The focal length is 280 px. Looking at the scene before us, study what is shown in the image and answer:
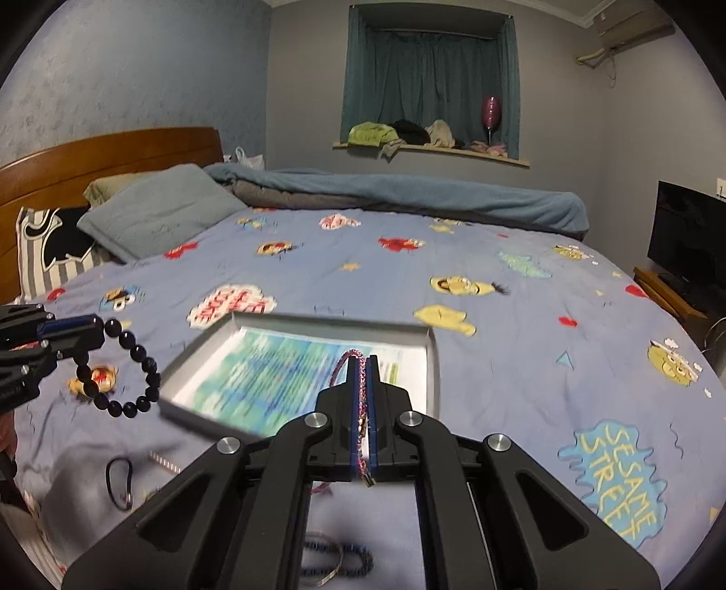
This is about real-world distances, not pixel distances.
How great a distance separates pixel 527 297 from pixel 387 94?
265.3 cm

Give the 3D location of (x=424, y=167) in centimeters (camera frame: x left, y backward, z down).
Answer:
(-52.0, -202.5, -104.2)

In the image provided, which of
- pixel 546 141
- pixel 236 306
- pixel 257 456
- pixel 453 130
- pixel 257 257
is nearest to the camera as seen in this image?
pixel 257 456

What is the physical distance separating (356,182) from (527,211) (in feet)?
2.372

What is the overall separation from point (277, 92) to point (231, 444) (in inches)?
107.43

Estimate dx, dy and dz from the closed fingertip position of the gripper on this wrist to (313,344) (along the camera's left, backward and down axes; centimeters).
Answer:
(6.3, -23.8, 2.6)

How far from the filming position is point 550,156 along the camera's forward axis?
5.399ft

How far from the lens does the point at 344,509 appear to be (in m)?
0.169

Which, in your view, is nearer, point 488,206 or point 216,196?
point 488,206

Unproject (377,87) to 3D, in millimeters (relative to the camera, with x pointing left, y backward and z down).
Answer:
(-171, -2129, -2013)

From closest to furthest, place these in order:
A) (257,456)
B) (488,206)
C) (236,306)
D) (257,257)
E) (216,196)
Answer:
(257,456) → (236,306) → (257,257) → (488,206) → (216,196)

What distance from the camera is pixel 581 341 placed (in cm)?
33.3

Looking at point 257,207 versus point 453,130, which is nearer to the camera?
point 257,207

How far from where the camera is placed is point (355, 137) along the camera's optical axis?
78.09 inches

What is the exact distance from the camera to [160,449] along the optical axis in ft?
0.654

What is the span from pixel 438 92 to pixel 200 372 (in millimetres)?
2970

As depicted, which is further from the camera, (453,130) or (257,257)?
(453,130)

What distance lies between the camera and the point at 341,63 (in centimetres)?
171.6

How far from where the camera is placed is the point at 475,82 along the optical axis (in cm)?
197.7

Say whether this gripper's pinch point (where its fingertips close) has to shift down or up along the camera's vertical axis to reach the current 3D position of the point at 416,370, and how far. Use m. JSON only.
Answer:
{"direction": "down", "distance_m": 0.049}

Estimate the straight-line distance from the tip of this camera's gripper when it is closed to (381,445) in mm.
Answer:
59

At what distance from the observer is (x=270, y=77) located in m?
1.859

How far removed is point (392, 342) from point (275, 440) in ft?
0.966

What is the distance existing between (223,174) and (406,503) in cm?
152.7

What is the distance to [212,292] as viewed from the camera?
1.642ft

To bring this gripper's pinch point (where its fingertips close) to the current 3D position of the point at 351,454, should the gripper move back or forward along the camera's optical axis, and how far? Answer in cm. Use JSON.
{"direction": "back", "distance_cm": 6.1}

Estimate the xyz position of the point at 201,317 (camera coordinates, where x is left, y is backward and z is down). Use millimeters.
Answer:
(268, -421, 35)
